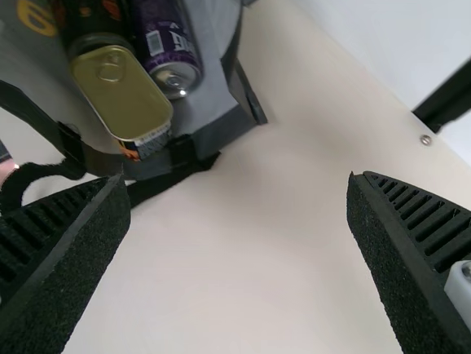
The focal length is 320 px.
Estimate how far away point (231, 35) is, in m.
0.228
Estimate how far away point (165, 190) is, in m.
0.298
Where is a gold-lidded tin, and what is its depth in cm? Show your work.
Location: (122, 98)
Edges: (89, 52), (158, 141)
Apparent size = sqrt((158 - 89)**2 + (141 - 52)**2) = 113 px
Physical size ~ 10.3 cm
Distance from the camera = focal length * physical size / apparent size = 320 * 10.3 / 113 = 29.2 cm
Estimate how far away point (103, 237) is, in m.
0.097
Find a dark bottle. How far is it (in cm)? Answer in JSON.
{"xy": [85, 7], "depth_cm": 29.0}
